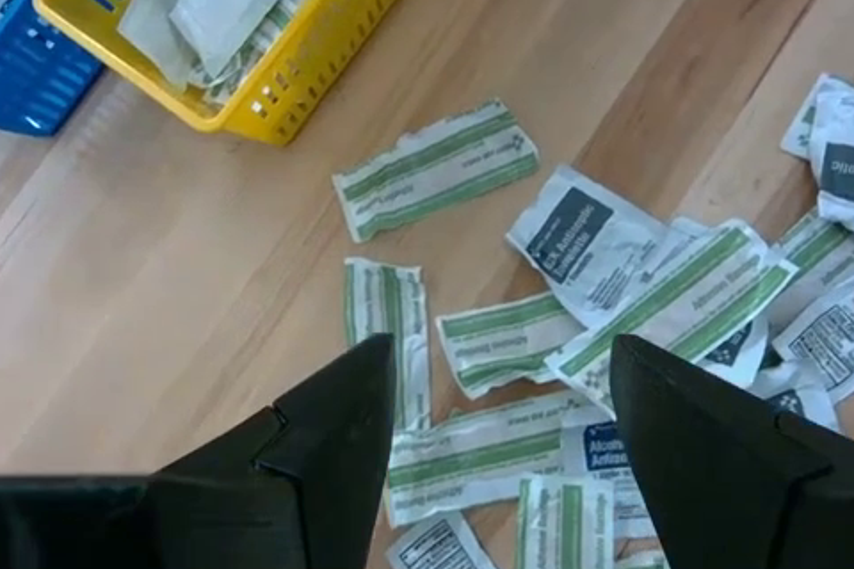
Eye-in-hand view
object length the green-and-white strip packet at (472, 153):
0.08 m
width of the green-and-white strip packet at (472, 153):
0.03 m
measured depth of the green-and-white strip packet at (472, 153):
0.24 m
